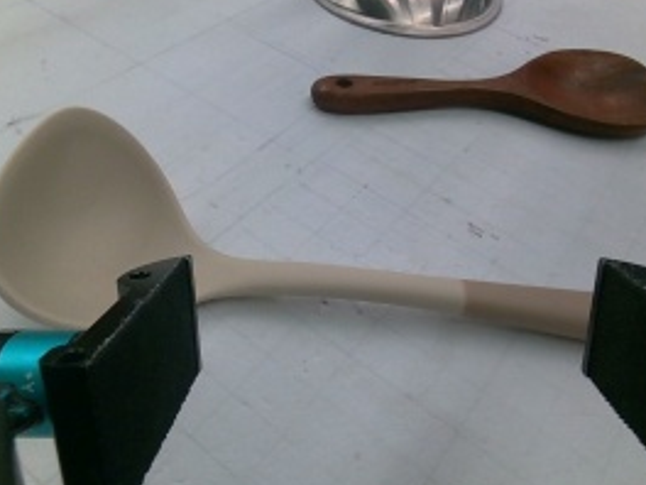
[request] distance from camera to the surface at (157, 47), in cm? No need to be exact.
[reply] Approx. 32 cm
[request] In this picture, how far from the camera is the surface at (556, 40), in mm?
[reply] Approx. 371 mm
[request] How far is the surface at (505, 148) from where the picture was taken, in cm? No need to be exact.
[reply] Approx. 29 cm
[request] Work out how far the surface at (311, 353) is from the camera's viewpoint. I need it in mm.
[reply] Approx. 200 mm
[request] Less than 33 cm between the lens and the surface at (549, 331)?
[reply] Yes
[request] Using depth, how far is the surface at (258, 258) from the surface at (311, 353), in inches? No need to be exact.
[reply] Approx. 2 in
